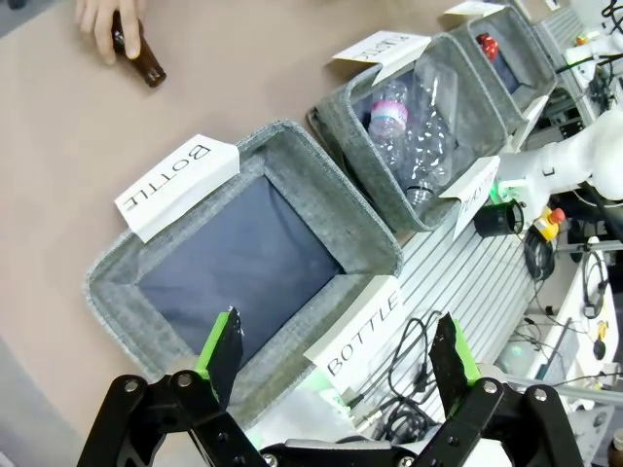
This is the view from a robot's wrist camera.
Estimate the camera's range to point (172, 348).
It's about 0.37 m away.
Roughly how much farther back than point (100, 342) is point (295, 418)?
Just about 0.17 m.
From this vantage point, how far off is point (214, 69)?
Approximately 0.43 m.
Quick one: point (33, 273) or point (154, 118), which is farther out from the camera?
Point (154, 118) is further.
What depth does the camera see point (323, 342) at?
That's 0.36 m.
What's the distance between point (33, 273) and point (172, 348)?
It's about 0.19 m.
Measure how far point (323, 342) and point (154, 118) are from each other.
0.34 m
